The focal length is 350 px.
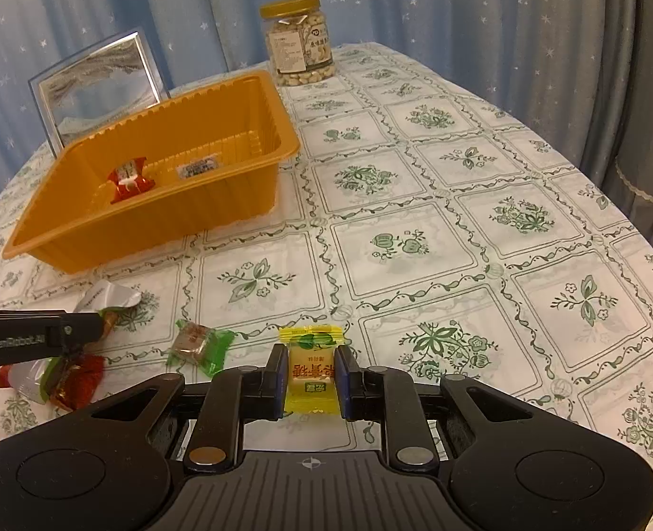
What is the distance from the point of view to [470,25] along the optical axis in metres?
0.676

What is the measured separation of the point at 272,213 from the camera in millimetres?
279

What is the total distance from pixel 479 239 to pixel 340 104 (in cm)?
26.7

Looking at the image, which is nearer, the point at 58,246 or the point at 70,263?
the point at 58,246

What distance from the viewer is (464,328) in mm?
185

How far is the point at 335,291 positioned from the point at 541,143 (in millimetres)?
274

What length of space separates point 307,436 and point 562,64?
122.5 centimetres

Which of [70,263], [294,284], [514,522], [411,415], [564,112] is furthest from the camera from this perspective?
[564,112]

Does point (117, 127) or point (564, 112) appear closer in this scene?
point (117, 127)

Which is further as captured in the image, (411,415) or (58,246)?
(58,246)

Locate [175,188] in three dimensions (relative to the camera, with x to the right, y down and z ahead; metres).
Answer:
(-0.099, -0.051, 0.214)

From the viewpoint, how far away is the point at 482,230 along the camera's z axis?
23.2 centimetres

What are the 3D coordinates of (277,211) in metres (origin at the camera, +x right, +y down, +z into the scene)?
(-0.039, -0.043, 0.281)

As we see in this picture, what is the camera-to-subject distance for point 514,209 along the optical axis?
0.242 meters

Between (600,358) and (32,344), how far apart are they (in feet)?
0.925

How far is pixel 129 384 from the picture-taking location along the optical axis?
18.6cm

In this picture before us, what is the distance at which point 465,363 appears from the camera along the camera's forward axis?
17.0cm

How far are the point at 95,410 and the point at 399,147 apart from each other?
32.1 cm

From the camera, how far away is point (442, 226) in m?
0.241

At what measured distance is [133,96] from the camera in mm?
456

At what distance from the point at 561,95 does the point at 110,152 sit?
122.9cm

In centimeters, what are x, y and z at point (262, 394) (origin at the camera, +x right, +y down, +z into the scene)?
(-1.7, 3.4, 8.7)

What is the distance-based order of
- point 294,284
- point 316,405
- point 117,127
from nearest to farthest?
point 316,405 → point 294,284 → point 117,127
